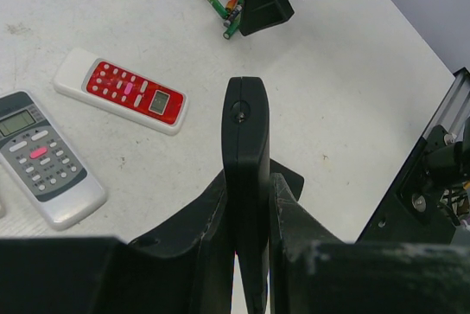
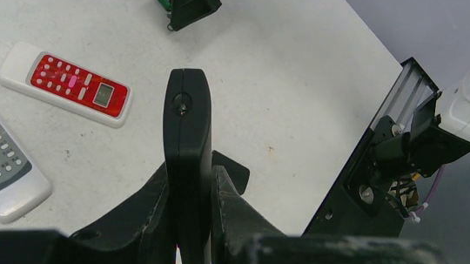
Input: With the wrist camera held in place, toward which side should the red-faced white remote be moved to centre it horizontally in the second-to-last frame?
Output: Right
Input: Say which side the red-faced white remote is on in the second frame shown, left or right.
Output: Left
